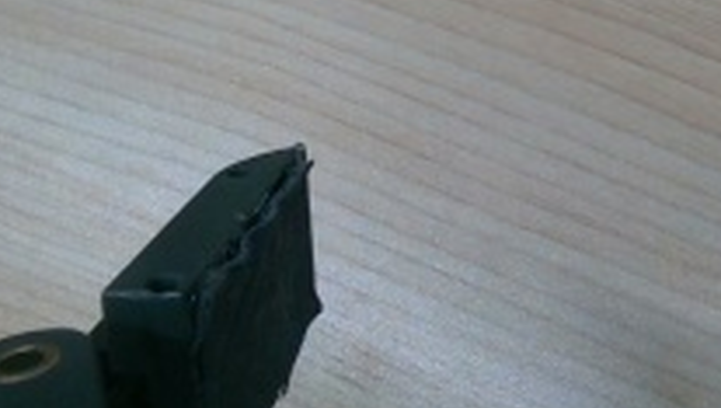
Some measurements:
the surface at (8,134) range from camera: 0.16 m
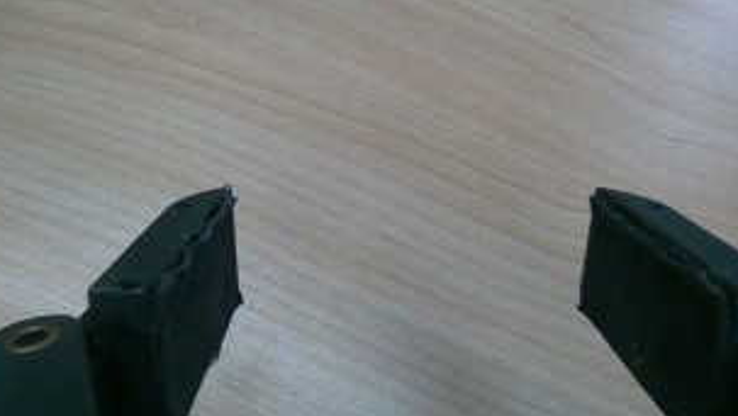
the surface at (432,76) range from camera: 0.19 m
